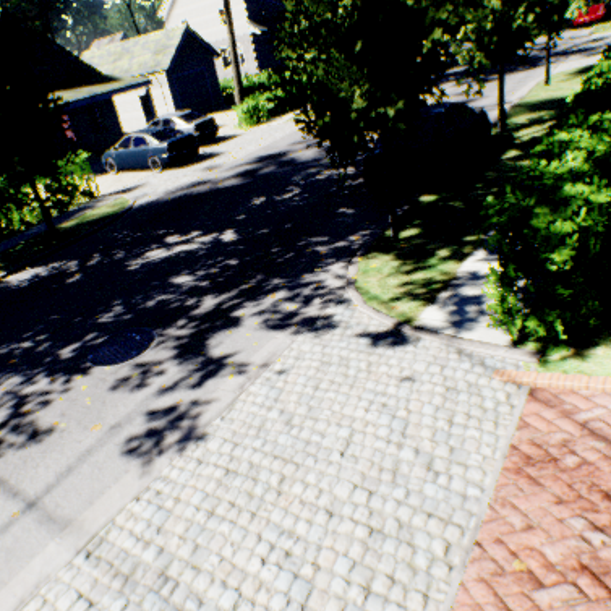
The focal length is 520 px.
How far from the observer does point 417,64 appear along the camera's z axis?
9208mm

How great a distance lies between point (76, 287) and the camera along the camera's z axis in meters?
11.3

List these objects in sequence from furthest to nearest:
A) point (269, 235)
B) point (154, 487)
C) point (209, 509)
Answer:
point (269, 235) > point (154, 487) > point (209, 509)

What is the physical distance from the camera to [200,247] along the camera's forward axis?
478 inches

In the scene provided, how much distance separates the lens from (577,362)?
20.5 feet

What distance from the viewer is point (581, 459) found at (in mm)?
5007

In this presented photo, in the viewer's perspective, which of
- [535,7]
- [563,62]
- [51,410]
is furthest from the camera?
[563,62]

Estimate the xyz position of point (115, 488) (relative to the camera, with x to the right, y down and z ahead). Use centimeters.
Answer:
(-213, 204, 564)

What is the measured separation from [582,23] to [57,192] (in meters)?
35.3

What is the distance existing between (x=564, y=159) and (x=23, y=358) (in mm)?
9113

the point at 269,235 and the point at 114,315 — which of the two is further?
the point at 269,235

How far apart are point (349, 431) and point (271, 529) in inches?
56.3

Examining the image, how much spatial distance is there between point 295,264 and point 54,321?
491cm

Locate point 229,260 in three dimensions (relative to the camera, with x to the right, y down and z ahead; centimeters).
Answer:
(-169, -99, 1109)

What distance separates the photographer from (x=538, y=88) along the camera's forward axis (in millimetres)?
20692

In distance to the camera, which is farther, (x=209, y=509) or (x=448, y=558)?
(x=209, y=509)

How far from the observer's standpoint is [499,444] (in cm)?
543

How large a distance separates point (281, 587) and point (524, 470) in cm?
248

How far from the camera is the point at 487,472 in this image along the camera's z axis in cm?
515

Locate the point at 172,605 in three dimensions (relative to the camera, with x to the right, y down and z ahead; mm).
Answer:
(-1131, 2514, 4296)

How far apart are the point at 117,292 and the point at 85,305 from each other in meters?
0.70

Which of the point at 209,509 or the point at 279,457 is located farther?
the point at 279,457

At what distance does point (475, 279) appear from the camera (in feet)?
27.3
